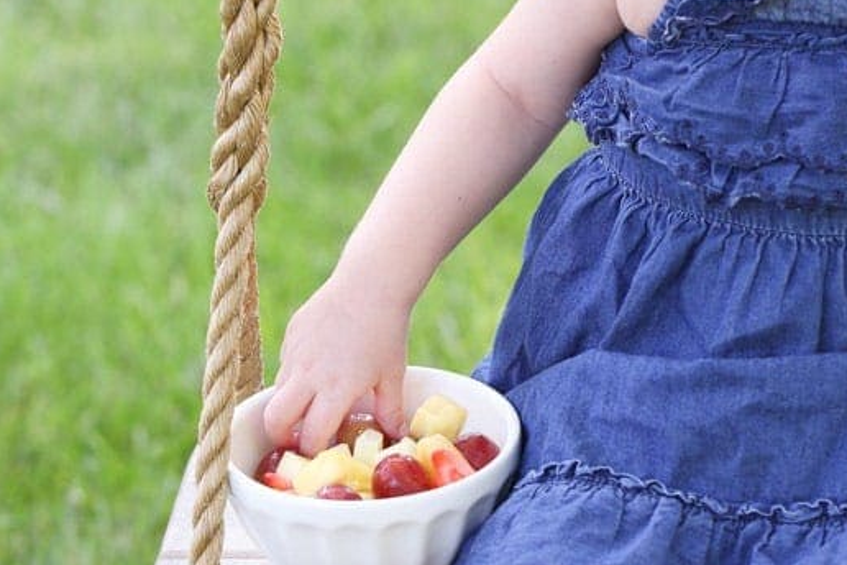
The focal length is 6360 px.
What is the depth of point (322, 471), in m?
2.468
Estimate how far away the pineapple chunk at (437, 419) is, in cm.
252.2
